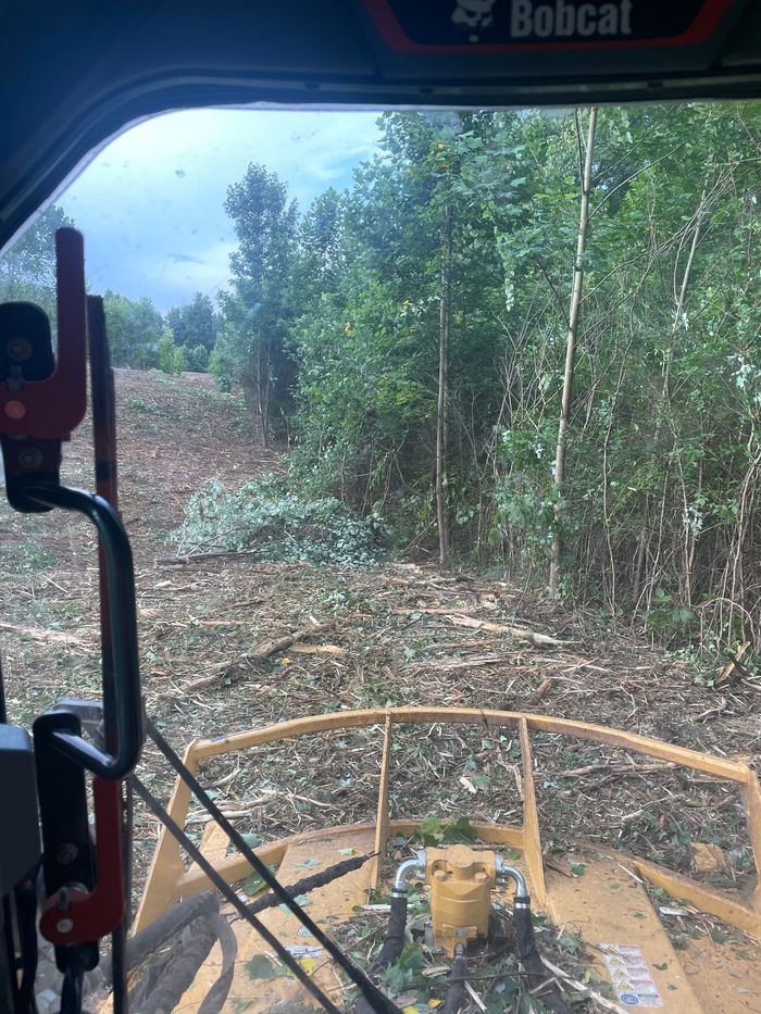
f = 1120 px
Operator: Would you say the hydraulic hose at (x=394, y=923) sits under 5.2 m away from the camera? Yes or no?
Robot: yes
Operator: Would you say the hydraulic motor sits under 0.89 m away from the camera? Yes or no?
Robot: no
Operator: Would you say the spot at (x=485, y=775) sits under 1.3 m away from the camera? Yes or no?
Robot: no
Operator: Would you say the spot at (x=248, y=785) sits under 1 m away from the camera? Yes or no?
Robot: no
Operator: Would you say the spot at (x=275, y=32) sits under 3.8 m away from the camera? Yes or no?
Robot: yes
Operator: Would you say the spot at (x=7, y=750) sits under 0.7 m away from the camera? Yes or no?
Robot: no
Operator: Give an estimate of the distance between the hydraulic motor at (x=460, y=894) and the hydraulic hose at (x=394, y=923). Report lengths in meters.
Robot: 0.15 m
